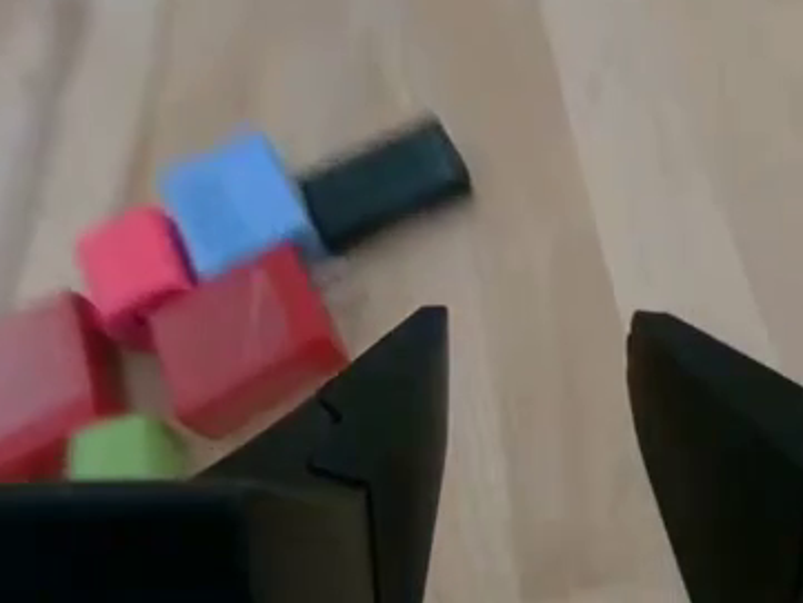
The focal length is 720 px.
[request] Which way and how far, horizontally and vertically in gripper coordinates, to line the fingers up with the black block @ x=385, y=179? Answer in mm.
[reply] left 42 millimeters; down 30 millimeters
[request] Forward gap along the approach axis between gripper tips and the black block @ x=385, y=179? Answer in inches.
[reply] ~6.6 inches
